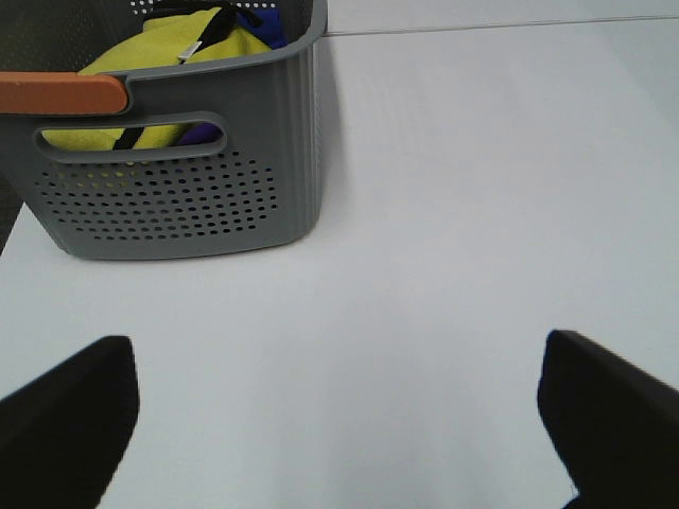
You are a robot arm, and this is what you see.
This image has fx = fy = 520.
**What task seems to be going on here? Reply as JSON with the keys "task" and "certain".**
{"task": "possibly putting cloth items into a basket or taking them out", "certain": false}

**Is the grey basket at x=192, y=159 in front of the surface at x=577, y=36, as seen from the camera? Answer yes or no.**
yes

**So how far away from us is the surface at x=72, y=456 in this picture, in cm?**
It's roughly 9.4 centimeters from the lens.

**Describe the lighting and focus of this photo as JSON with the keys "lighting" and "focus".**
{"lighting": "bright and even", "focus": "mostly sharp"}

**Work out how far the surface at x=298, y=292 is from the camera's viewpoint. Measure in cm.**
Maybe 41.0 centimeters.

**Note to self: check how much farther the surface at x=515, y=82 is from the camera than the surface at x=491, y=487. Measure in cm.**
Close to 25.6 centimeters.

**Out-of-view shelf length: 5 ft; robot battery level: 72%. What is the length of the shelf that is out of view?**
The out-of-view shelf is 5 ft long.

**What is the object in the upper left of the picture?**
It is a plastic basket with small holes in its side and cloth-like items inside.

